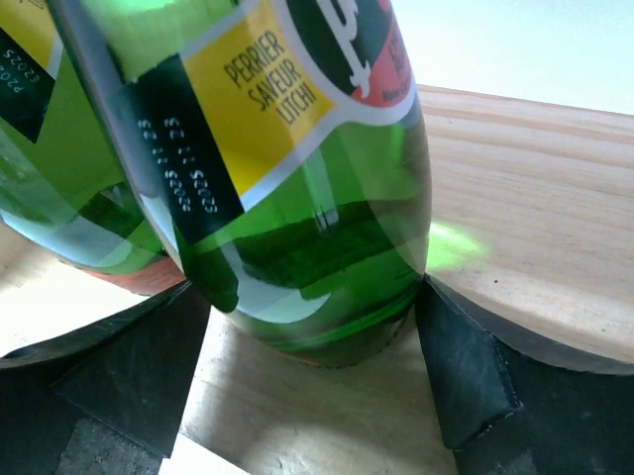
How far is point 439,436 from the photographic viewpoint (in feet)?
0.399

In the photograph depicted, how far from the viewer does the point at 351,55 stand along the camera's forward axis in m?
0.069

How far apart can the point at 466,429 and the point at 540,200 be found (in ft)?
0.329

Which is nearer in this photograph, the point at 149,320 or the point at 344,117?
the point at 344,117

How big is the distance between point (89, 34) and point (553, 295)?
0.149m

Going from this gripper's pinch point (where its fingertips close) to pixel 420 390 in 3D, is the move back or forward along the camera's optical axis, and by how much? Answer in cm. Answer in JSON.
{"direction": "back", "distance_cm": 2.0}

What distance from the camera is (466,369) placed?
0.311 ft

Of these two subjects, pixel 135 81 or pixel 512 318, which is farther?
pixel 512 318

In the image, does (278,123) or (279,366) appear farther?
(279,366)

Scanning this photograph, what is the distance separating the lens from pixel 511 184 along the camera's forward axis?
6.31 inches

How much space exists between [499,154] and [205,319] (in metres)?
0.139

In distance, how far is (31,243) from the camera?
0.630 ft

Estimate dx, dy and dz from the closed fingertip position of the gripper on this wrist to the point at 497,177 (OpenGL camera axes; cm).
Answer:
(7.8, 4.3, -1.4)

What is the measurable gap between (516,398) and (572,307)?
0.082m

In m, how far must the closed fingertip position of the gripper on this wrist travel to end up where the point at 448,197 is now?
0.068

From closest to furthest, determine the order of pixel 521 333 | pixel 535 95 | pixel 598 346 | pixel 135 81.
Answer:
pixel 135 81, pixel 521 333, pixel 598 346, pixel 535 95

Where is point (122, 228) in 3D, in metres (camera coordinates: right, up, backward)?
(-0.062, 0.002, -0.119)

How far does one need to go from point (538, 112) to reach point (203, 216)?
0.166 metres

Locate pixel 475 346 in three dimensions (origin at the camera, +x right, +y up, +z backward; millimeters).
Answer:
(34, -25, -89)

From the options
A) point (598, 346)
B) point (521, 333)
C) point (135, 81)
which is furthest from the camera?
point (598, 346)

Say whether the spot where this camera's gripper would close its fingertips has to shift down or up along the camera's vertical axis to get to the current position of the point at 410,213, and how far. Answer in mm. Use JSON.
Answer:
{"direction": "up", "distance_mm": 24}

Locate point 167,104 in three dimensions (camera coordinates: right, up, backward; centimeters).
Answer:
(-2.5, 2.1, -6.3)

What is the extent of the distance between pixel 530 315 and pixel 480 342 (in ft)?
0.201

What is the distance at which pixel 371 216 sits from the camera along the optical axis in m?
0.086

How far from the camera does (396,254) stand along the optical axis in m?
0.097

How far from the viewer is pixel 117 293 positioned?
170 mm

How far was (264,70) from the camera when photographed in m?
0.063
